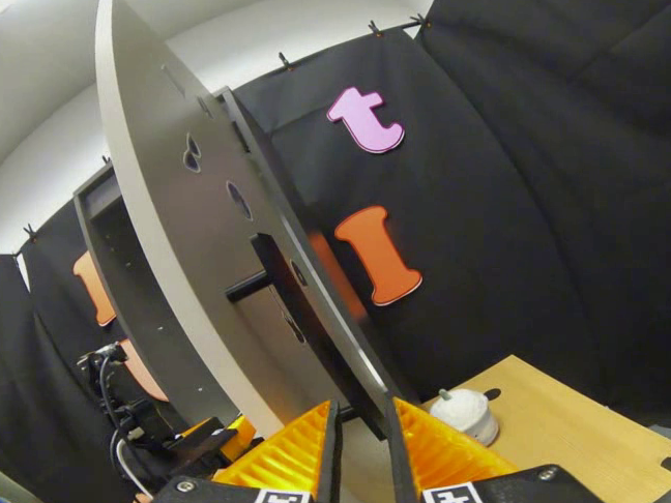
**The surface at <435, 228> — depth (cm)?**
That's 86.5cm.

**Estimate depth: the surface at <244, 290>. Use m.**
0.159m.

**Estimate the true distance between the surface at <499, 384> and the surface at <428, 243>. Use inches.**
They're about 18.5in apart.

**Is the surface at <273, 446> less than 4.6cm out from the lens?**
no

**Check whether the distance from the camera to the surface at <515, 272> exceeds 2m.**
no

